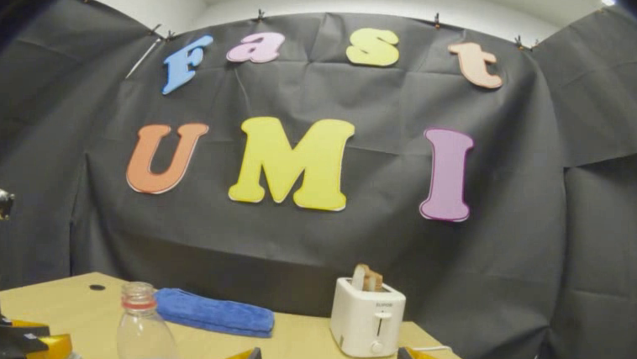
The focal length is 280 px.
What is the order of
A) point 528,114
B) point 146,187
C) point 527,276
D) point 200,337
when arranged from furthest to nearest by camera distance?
point 146,187 > point 528,114 > point 527,276 > point 200,337

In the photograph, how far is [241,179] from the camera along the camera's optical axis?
77.3cm

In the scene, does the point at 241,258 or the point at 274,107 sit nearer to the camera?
the point at 241,258

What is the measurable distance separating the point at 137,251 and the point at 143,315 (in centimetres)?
77.0

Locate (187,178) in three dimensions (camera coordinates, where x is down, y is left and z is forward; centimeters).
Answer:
(-2.1, 42.1, 80.7)

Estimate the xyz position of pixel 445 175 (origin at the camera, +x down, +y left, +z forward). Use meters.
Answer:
(-0.025, -0.333, 0.660)

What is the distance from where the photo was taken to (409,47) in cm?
89.1

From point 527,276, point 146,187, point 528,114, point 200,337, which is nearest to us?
point 200,337

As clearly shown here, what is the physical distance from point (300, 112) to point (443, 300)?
755mm

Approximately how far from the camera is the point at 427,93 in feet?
2.588

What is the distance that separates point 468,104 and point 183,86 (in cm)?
106.7

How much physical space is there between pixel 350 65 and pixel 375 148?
391mm

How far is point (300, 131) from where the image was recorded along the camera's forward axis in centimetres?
80.4

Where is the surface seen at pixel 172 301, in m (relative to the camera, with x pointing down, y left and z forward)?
(0.325, 0.380, 0.546)

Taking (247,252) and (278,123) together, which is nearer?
(247,252)

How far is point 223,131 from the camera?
85.4 cm

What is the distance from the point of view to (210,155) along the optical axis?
0.824 metres

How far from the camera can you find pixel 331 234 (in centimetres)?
69.2

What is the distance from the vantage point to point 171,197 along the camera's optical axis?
79.1cm

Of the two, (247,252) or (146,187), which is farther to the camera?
(146,187)

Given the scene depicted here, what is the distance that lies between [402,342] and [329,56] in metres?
1.044

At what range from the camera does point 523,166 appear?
0.620m

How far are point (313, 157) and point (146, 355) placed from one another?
0.676m
